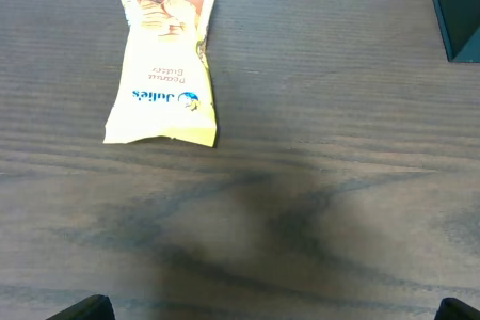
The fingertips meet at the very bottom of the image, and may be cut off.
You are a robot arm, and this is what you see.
Query: can u tell if the yellow packet located at <163, 107> is left or right of gripper
Answer in a sentence.
Result: Measured against the claw, the yellow packet located at <163, 107> lies left.
Query: In this picture, how far from the camera is the yellow packet located at <163, 107> in centimeters? Round it. Answer in a sentence.
Result: The camera is separated from the yellow packet located at <163, 107> by 21 centimetres.
Query: In the gripper frame, how far must I translate up or down so I'm aligned with the yellow packet located at <163, 107> in centimeters? Round it. Answer in a sentence.
Result: Viewed through the wrist-mounted camera, the yellow packet located at <163, 107> is displaced vertically from the gripper's boresight by 3 centimetres up.
